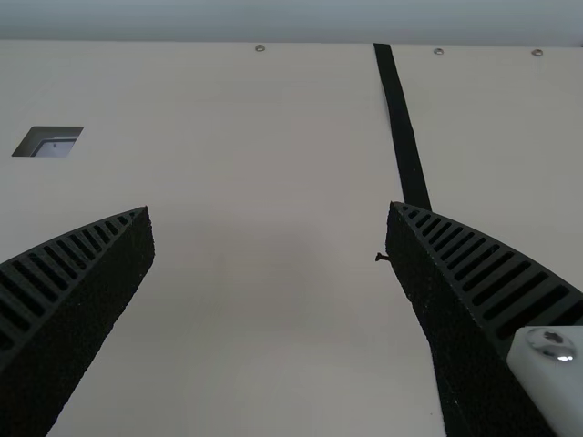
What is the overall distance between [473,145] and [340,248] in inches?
8.08

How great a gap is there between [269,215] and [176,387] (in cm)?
15.9

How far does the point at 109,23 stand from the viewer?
552 mm

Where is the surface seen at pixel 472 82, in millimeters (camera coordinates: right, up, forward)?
(234, 176, 460)

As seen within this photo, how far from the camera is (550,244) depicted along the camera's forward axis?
0.313 metres

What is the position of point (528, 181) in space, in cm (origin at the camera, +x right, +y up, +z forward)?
(23.9, 3.7, 35.7)

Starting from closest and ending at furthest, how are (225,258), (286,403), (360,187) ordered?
(286,403) → (225,258) → (360,187)

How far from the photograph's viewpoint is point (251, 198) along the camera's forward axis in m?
0.345

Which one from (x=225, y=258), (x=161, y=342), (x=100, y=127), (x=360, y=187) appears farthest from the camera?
(x=100, y=127)

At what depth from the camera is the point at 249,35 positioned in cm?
56.0

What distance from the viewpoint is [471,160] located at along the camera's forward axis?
14.74 inches

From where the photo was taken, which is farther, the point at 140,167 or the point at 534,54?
the point at 534,54

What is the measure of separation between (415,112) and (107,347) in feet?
1.289

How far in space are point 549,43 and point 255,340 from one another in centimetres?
62.4

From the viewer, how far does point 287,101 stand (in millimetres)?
438

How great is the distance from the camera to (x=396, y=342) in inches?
10.32

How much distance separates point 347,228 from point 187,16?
1.444 ft

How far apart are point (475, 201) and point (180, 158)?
0.301 metres

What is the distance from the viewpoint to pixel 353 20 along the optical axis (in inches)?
21.21

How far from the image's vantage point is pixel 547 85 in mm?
458

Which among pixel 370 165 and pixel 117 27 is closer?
pixel 370 165

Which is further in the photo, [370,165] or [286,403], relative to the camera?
[370,165]

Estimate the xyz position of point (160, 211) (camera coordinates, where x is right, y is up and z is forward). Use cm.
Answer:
(-12.4, 0.6, 33.7)
